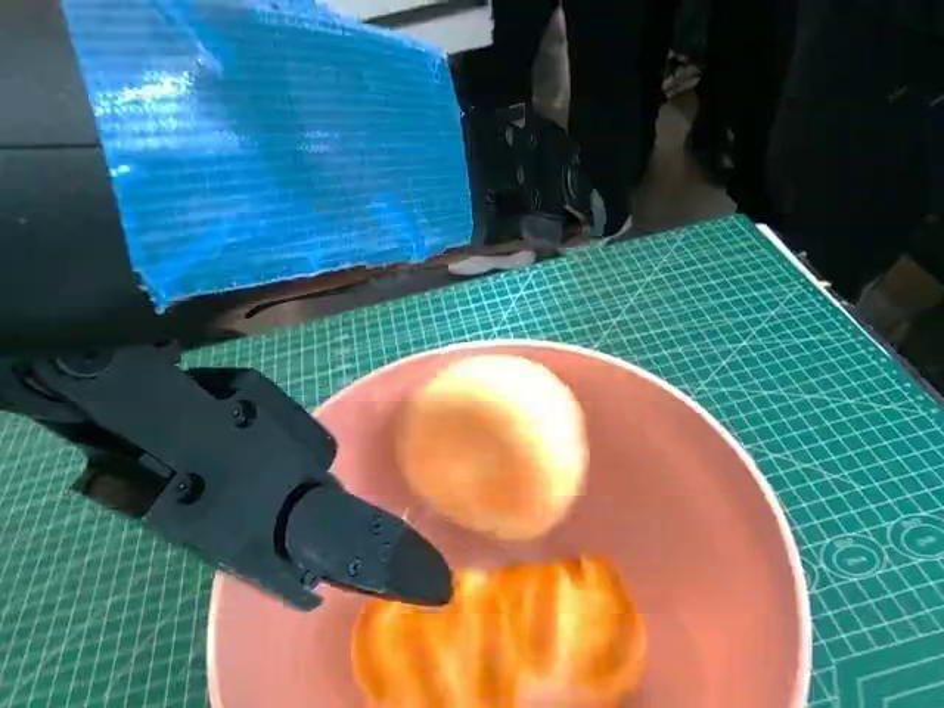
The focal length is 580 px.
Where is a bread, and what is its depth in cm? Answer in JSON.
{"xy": [502, 642], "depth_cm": 20.8}
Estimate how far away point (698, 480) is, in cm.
22.6
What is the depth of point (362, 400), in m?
0.25
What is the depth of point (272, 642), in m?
0.21
